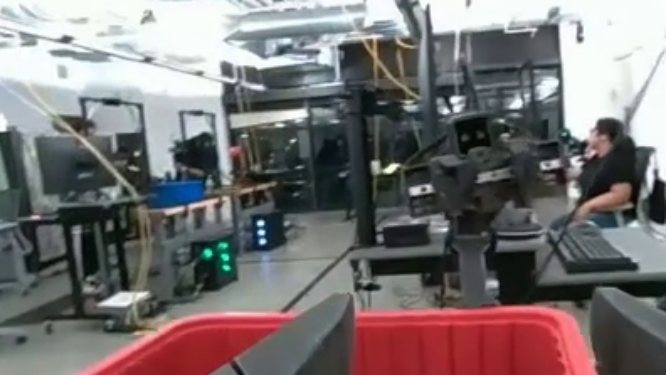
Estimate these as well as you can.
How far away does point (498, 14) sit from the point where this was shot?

about 18.9 ft

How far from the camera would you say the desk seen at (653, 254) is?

about 4.2 ft

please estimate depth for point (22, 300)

about 17.8 ft

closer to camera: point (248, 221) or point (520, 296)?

point (520, 296)

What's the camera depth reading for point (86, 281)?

about 17.1 ft

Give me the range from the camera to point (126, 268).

about 17.2 ft

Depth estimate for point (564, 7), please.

about 18.3 ft

